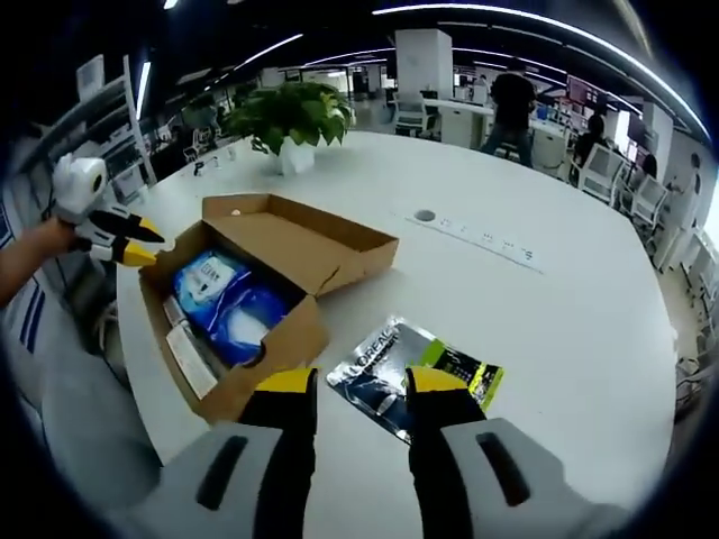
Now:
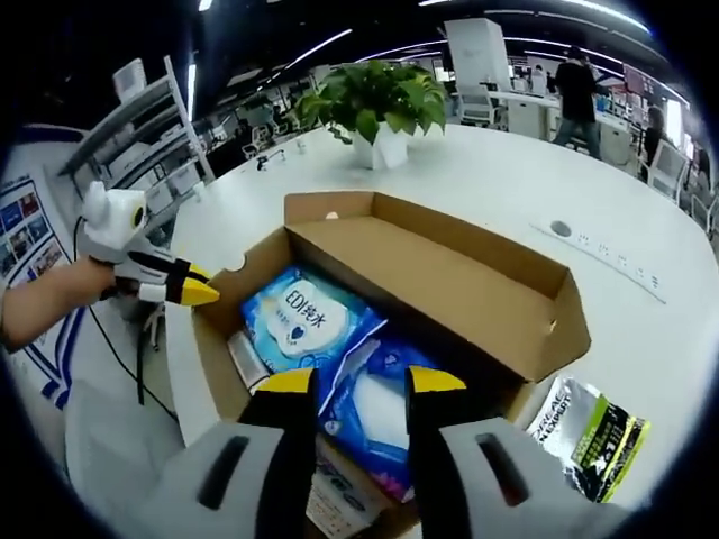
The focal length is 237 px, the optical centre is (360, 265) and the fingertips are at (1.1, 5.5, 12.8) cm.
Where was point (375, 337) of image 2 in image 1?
[247, 286]
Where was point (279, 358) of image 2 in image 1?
[192, 306]
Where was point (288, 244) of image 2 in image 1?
[204, 232]
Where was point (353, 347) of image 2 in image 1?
[228, 287]
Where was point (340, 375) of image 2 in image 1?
[223, 307]
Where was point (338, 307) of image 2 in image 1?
[228, 269]
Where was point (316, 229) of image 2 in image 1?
[223, 222]
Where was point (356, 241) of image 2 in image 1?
[250, 230]
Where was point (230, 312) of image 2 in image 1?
[165, 280]
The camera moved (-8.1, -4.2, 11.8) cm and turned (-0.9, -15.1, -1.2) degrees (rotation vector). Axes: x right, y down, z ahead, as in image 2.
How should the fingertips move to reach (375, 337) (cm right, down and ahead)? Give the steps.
In image 1: (247, 286)
Lens distortion: too large to triangulate
Estimated depth ≈ 18.9 cm
Right of the camera ≈ 1.3 cm
Down from the camera ≈ 5.9 cm
Offset = (right, down, depth) - fingertips = (1.3, 5.9, 18.9) - (1.1, 5.5, 12.8) = (0.2, 0.4, 6.1) cm
Between the fingers? no
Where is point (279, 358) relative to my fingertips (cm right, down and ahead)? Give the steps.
In image 1: (192, 306)
Lens distortion: significant, but it mostly cancels in the depth
With the camera's turn undone = (192, 306) rotated by (0.9, 15.1, 1.2) degrees = (272, 295)
Disparity in y = 295 - 358 = -63 px
Pixels from centre = 295 - 265 = 30 px
Depth = (focal length × move down - pixels from centre × move ahead) / disparity = (237 × (-4.2) - 30 × 11.8) / (-63) = (-995.4 - 354) / (-63) = -1349.4 / (-63) = 21.4 cm
Right of the camera ≈ -8.1 cm
Down from the camera ≈ 9.3 cm
Offset = (right, down, depth) - fingertips = (-8.1, 9.3, 21.4) - (1.1, 5.5, 12.8) = (-9.2, 3.8, 8.6) cm
Between the fingers? no
